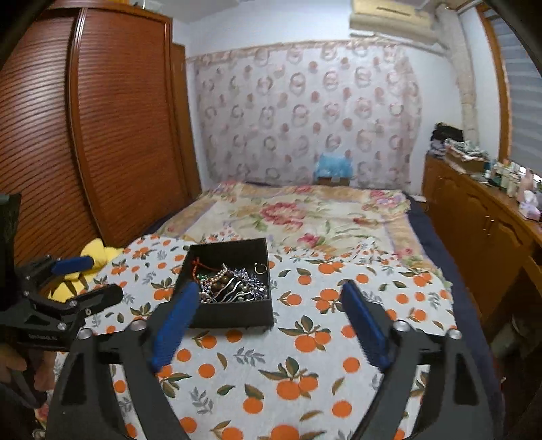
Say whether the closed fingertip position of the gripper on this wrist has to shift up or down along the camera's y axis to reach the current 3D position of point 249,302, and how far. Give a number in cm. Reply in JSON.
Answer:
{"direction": "down", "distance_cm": 4.7}

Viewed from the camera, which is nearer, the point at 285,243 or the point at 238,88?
the point at 285,243

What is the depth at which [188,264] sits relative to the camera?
0.30 meters

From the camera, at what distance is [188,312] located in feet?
0.29

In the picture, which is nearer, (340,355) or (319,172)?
(340,355)

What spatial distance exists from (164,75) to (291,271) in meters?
1.39

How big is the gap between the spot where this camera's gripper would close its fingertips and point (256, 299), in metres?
0.15

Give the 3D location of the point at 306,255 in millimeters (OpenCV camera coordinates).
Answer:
(139, 102, 780)

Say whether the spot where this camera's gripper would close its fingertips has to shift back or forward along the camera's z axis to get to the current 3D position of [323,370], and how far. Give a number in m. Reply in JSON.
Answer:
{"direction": "forward", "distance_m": 0.063}

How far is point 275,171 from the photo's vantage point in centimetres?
212.8

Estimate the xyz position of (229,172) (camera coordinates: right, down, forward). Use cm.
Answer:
(-45.2, -63.5, 226.3)

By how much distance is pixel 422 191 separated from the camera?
173.3 cm

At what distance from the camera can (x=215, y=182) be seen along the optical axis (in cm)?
237.3

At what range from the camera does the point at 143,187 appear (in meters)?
0.99

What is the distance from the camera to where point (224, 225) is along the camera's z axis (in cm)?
107.6

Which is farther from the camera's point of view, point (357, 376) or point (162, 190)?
point (162, 190)

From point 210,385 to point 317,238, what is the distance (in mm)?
787

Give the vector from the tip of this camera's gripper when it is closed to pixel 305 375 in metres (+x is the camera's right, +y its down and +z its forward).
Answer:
(0.038, 0.128, 0.060)

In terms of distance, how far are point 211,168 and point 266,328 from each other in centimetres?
230.6

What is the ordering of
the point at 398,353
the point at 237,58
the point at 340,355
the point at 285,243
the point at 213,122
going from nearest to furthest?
the point at 398,353, the point at 340,355, the point at 285,243, the point at 237,58, the point at 213,122

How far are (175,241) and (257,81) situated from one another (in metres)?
1.94

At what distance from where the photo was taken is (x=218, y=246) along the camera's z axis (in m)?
0.34

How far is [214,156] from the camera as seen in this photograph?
7.231 feet

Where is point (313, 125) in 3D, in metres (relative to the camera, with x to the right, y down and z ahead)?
(0.421, -0.994, 1.808)

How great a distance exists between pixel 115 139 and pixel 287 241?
3.199 ft

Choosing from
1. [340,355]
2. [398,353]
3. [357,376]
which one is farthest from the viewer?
[340,355]

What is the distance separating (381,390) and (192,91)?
254.6 centimetres
